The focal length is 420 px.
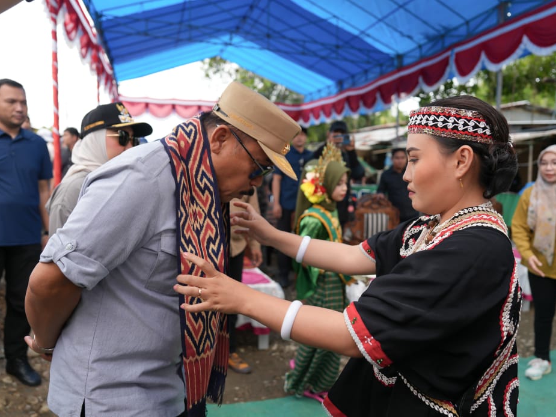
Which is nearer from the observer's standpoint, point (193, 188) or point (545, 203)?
point (193, 188)

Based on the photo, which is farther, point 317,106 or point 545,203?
point 317,106

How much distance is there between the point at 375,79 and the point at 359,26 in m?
1.67

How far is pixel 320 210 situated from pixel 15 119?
93.7 inches

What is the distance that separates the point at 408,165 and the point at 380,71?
9.29m

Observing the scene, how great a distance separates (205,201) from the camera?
130cm

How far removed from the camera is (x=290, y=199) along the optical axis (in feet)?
19.6

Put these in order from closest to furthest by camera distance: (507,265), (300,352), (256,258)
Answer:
(507,265) → (300,352) → (256,258)

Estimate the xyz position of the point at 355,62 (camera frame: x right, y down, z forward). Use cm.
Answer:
(187, -351, 1015)

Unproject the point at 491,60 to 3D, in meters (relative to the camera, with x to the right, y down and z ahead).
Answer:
(3.11, -2.15, 6.09)

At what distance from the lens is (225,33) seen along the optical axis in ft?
33.7

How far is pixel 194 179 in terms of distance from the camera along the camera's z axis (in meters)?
1.27

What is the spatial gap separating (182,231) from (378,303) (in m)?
0.57

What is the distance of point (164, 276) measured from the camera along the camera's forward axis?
1.23 metres

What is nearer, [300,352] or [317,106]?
[300,352]

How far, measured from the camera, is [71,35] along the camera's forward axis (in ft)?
16.3

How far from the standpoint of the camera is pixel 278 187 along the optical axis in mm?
5940

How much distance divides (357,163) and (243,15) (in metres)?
5.31

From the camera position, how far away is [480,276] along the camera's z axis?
1105 millimetres

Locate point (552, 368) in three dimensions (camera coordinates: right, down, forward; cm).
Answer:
(253, 148, 384)

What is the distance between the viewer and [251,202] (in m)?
3.73

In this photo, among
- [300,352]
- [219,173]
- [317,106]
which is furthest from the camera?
[317,106]

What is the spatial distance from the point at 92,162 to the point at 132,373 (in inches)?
63.6
